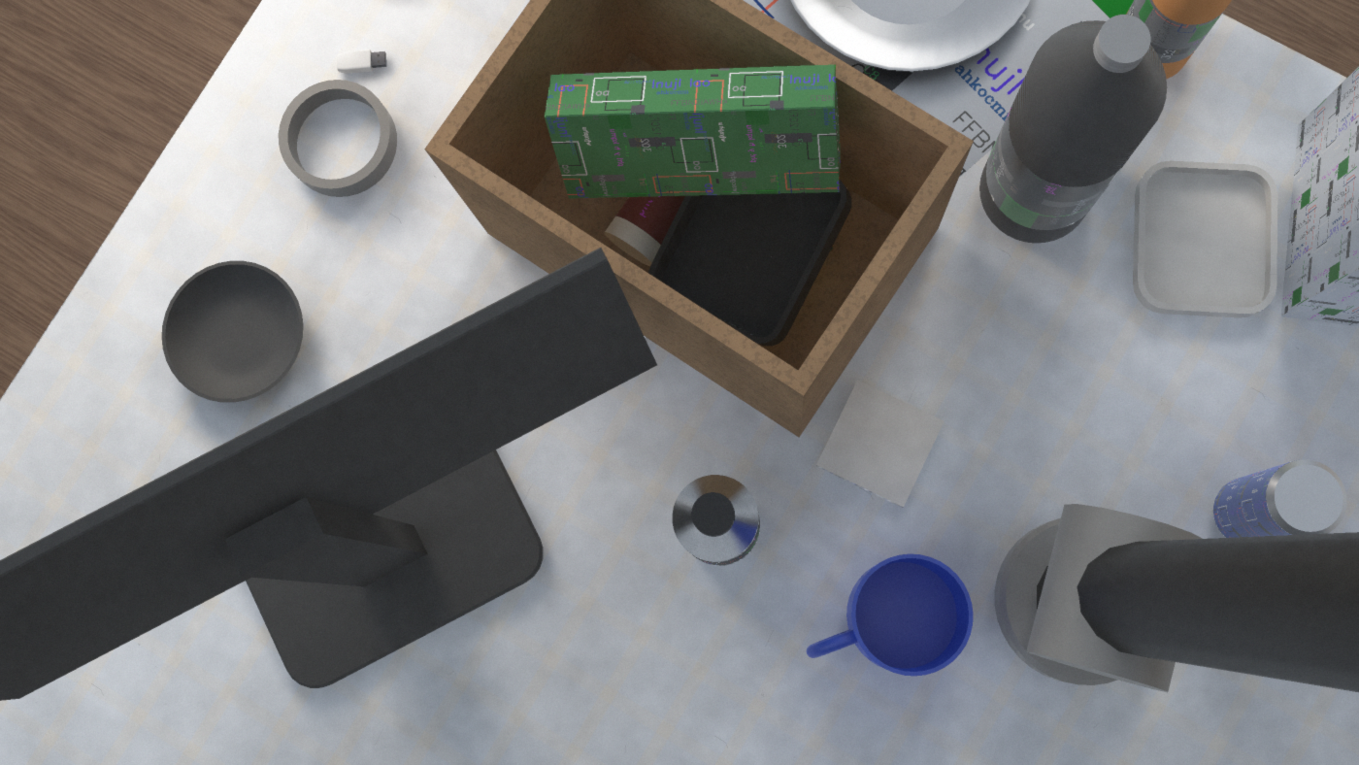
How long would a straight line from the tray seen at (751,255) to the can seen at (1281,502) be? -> I'd say 41.5 centimetres.
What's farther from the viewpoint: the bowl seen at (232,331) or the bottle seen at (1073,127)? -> the bowl
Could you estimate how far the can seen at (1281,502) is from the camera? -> Looks like 100.5 centimetres.
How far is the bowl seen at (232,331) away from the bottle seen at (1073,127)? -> Best guess: 67.4 centimetres.
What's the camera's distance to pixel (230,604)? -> 117.7 centimetres.
